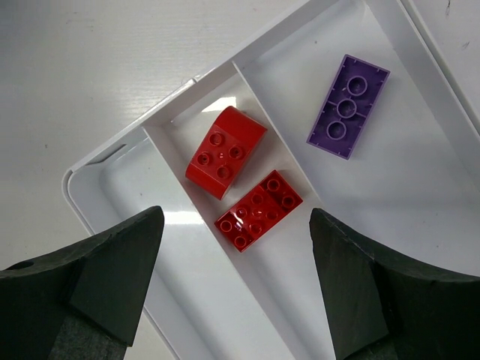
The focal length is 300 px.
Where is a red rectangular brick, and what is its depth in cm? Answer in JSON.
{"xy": [259, 211], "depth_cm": 21.9}
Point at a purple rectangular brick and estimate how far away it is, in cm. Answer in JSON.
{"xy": [349, 107], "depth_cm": 20.2}
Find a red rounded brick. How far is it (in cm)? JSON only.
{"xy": [226, 152], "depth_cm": 19.8}
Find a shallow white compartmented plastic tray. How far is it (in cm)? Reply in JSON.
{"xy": [113, 160], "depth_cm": 24.2}
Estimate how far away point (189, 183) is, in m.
0.226
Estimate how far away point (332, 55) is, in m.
0.213
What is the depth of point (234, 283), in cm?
25.1
